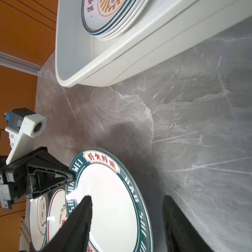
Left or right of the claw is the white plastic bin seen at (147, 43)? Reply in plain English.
Looks like right.
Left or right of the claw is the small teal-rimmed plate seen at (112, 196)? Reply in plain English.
Looks like left.
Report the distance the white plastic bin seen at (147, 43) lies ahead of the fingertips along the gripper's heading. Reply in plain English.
9.7 cm or so.
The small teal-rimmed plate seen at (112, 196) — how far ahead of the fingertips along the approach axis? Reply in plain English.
8.4 cm or so.
